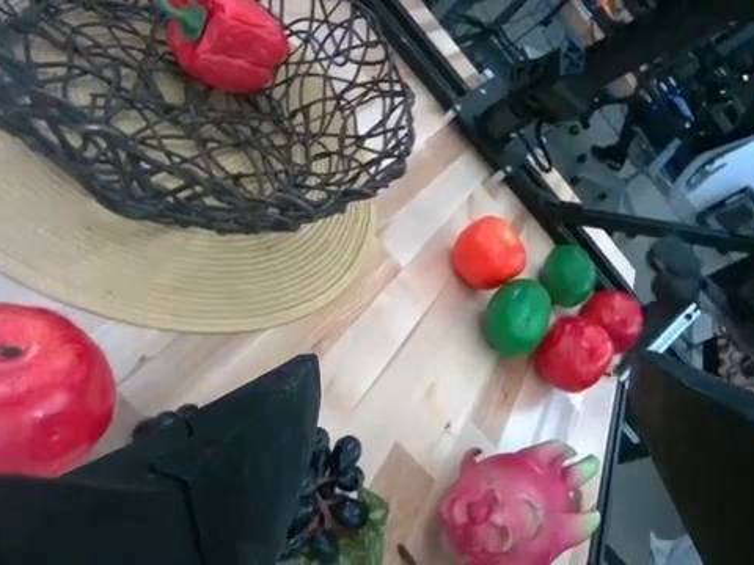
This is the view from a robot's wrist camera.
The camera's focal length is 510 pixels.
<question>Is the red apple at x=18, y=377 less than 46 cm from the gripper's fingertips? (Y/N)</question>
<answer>Y.</answer>
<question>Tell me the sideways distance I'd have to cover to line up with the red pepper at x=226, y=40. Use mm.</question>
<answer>Roughly 163 mm left.</answer>
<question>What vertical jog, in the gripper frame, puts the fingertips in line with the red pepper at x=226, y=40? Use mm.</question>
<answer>You'd move 101 mm up.</answer>
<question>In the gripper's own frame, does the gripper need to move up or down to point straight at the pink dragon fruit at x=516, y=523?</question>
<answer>You'd move down.</answer>
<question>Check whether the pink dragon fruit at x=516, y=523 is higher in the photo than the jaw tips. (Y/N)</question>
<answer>N.</answer>
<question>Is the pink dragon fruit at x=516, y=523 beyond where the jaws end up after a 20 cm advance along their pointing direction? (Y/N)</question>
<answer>N.</answer>
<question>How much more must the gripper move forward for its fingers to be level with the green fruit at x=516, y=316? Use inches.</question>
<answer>Something like 14.6 in.</answer>
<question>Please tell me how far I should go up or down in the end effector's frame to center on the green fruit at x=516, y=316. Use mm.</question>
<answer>Shift 143 mm down.</answer>
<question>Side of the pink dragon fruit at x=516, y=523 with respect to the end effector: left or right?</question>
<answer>My answer: right.</answer>
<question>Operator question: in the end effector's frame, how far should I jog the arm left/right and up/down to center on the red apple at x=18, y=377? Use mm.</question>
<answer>Move 172 mm left and 45 mm down.</answer>
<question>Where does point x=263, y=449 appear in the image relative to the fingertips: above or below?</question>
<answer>Point x=263, y=449 appears below the fingertips in the image.</answer>
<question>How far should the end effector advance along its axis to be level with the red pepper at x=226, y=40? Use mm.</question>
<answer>322 mm.</answer>
